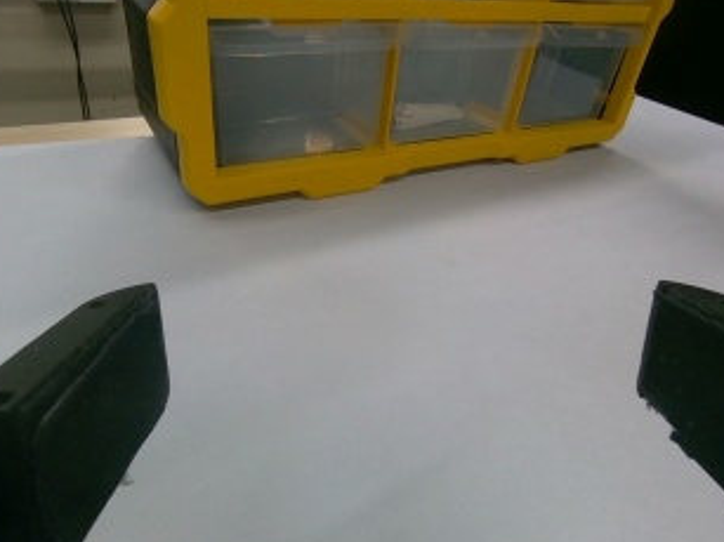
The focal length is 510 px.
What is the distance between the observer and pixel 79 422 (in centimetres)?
6.7

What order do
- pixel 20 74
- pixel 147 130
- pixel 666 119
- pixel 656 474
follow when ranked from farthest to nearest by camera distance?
pixel 20 74
pixel 666 119
pixel 147 130
pixel 656 474

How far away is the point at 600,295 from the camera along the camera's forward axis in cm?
28.3

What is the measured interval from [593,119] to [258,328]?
381 mm

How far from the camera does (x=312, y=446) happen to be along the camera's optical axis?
18.4 cm

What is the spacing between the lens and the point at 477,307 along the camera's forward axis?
26.2 centimetres

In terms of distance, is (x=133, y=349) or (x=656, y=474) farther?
(x=656, y=474)

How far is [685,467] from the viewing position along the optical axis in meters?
0.194

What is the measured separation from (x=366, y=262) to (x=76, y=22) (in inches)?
53.45

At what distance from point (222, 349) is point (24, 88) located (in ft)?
4.683

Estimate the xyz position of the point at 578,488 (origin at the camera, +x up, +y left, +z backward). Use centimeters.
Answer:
(-7.7, -7.7, -18.1)

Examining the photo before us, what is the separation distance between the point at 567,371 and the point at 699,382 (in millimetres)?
156

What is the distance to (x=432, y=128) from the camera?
37.5 centimetres

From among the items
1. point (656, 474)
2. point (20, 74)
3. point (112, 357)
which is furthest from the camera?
point (20, 74)

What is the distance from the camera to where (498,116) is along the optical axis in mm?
402

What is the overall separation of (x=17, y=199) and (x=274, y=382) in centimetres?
21.4

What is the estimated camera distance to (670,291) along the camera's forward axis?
0.090 m

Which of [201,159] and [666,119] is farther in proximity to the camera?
[666,119]

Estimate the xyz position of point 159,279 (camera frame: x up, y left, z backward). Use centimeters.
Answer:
(-0.4, 10.1, -25.3)

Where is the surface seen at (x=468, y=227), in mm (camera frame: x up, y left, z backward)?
(28, -68, -329)

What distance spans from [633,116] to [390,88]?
37.4 centimetres

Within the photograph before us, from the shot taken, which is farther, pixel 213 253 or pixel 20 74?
pixel 20 74

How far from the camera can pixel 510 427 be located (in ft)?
0.659
